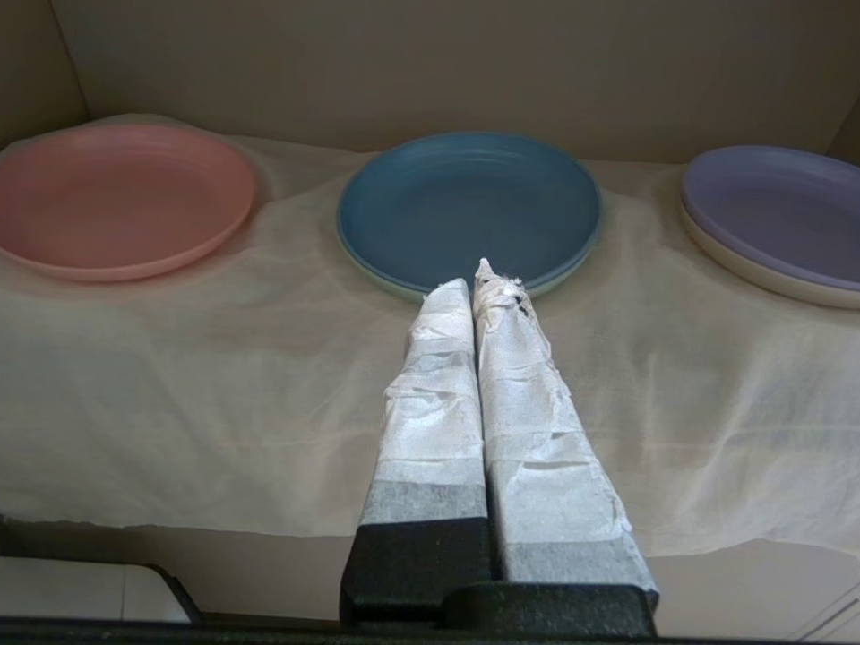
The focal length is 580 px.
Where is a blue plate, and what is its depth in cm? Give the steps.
Location: (471, 195)
Edges: (337, 214), (600, 210)
Apparent size = √((600 - 337)² + (214 - 210)²) = 263 px
Actual size ≈ 18.3 cm
Depth = focal length × actual size / apparent size = 580 × 18.3 / 263 = 40.4 cm
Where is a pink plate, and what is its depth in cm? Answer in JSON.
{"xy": [117, 200], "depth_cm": 42.9}
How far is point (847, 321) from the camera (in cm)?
35.1
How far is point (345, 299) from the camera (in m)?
0.37
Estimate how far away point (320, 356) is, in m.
0.35
